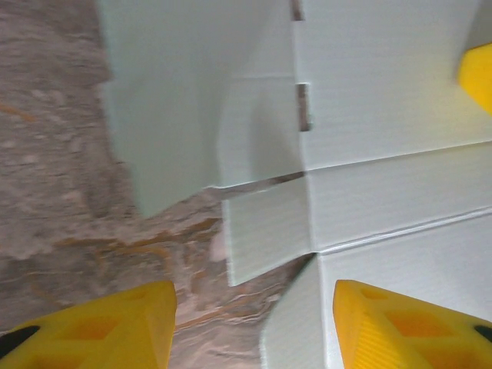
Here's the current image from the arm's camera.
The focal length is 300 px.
In this image, how far are the gripper's fingertips from the box at x=265, y=231? Use a full sentence.
=> Distance from the claw tips to the box at x=265, y=231 is estimated at 4.6 cm.
